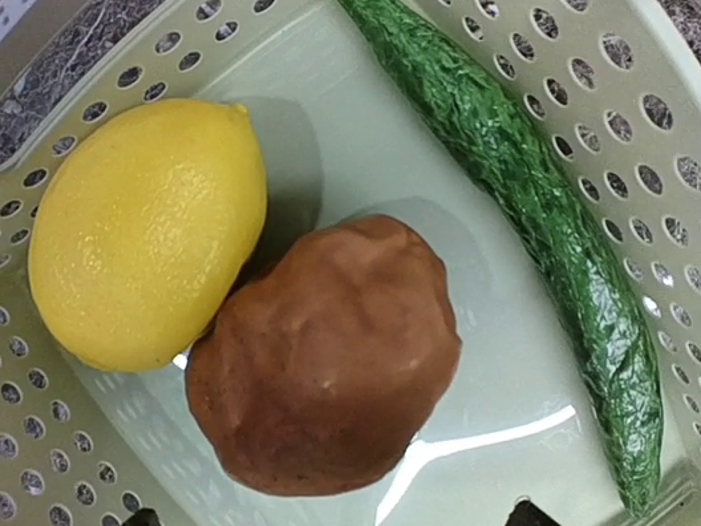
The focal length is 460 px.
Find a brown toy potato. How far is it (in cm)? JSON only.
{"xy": [327, 360], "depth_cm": 9.8}
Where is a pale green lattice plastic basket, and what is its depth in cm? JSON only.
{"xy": [40, 446], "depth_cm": 13.1}
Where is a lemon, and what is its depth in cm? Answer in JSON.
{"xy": [149, 218], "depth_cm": 10.3}
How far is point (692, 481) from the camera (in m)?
0.149
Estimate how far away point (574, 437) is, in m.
0.151
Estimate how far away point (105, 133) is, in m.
0.104
